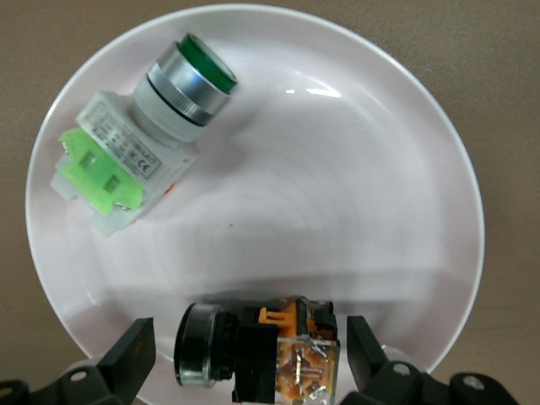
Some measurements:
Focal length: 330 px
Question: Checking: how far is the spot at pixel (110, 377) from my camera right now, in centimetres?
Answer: 11.2 centimetres, roughly.

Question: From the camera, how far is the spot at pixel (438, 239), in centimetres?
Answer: I'd say 13.0 centimetres.

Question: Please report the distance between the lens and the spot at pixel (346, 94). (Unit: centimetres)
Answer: The depth is 12.1 centimetres.

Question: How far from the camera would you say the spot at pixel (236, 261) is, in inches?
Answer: 6.0 inches or so.

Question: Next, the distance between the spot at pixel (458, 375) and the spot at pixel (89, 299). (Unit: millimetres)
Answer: Estimated: 158 millimetres.

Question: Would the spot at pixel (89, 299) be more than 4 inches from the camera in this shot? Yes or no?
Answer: Yes.

